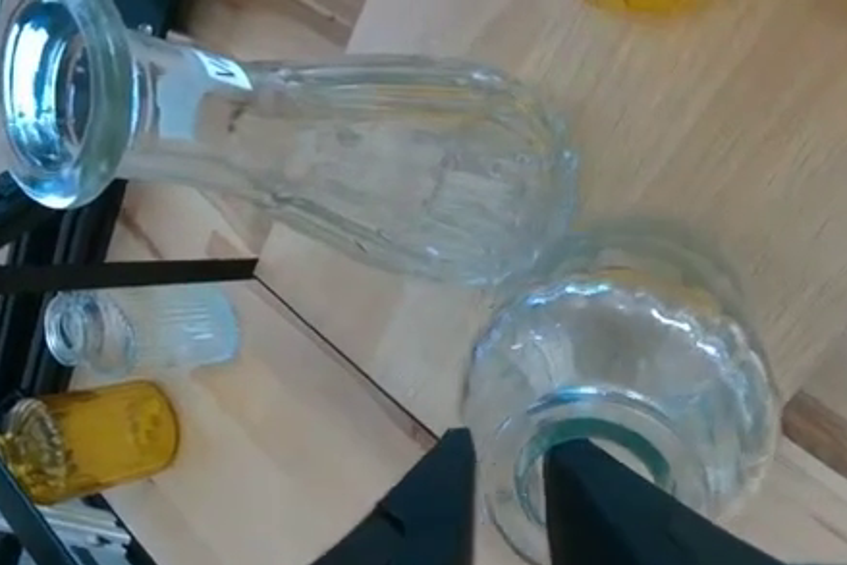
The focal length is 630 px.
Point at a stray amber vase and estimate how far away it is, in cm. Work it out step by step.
Position in the image: (80, 442)
Edges: (72, 391), (97, 490)
Size in the image = √((97 - 72)² + (490 - 391)²) = 102 px
Actual size ≈ 5.9 cm
Distance = focal length × actual size / size in the image = 630 × 5.9 / 102 = 36.4 cm
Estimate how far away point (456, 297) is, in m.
0.228
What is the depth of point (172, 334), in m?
0.329
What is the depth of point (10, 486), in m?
0.138
